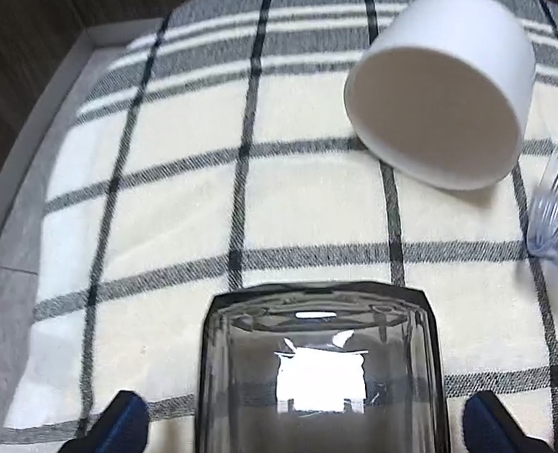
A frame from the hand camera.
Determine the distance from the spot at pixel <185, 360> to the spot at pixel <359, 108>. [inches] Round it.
5

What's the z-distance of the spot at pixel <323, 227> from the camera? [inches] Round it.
7

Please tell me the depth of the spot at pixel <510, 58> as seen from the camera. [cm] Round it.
13

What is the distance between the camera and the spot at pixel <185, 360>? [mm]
150

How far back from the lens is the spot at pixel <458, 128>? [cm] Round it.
14

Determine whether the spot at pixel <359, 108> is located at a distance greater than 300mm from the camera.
No

